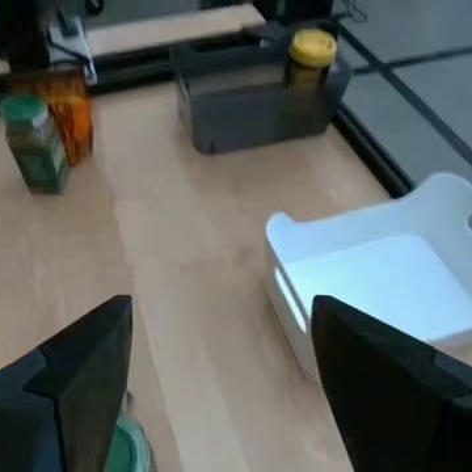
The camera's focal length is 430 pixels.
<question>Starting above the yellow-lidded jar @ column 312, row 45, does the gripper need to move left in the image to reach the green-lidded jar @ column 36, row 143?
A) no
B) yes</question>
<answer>B</answer>
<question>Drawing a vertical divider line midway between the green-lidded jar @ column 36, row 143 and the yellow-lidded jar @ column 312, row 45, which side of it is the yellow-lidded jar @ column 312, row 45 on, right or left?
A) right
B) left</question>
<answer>A</answer>
